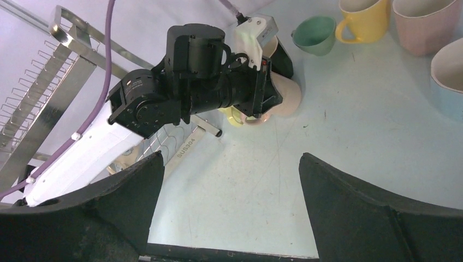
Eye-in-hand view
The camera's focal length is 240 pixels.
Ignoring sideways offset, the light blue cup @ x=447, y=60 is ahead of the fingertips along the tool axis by 18.9 centimeters.
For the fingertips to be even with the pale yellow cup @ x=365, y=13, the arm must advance 34.1 centimeters.
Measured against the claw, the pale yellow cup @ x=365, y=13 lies right.
